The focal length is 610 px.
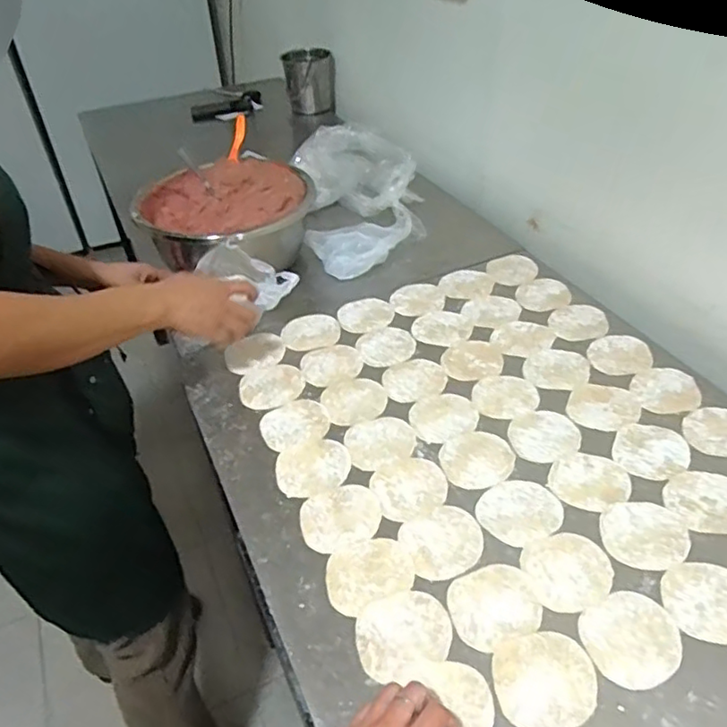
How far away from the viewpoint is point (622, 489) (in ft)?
2.139

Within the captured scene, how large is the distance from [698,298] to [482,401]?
34.0cm

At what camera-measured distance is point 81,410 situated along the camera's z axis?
742 mm

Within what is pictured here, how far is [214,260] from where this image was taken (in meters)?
0.877

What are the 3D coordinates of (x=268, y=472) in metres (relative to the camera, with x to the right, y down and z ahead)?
(-0.107, 0.122, 0.687)

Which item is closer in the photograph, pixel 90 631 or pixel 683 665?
pixel 683 665

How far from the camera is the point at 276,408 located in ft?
2.500

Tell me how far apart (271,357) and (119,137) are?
1.200m

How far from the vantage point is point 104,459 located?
790mm

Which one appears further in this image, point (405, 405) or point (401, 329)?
point (401, 329)

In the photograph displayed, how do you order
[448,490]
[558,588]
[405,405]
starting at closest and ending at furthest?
[558,588], [448,490], [405,405]

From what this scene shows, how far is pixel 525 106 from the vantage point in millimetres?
1076

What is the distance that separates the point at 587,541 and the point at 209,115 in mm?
1342

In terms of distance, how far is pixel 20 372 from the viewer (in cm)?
58.4

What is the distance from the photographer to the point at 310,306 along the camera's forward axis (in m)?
0.936

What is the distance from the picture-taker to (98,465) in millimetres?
787

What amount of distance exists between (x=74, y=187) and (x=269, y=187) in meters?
1.627

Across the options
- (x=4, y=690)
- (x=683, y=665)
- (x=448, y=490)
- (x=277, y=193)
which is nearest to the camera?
(x=683, y=665)

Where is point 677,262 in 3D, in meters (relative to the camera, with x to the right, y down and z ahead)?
(0.441, -0.142, 0.859)

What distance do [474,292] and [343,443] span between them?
356 mm

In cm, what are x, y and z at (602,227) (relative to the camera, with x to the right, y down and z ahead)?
(37.7, -21.4, 96.6)

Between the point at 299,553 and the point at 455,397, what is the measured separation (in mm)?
281
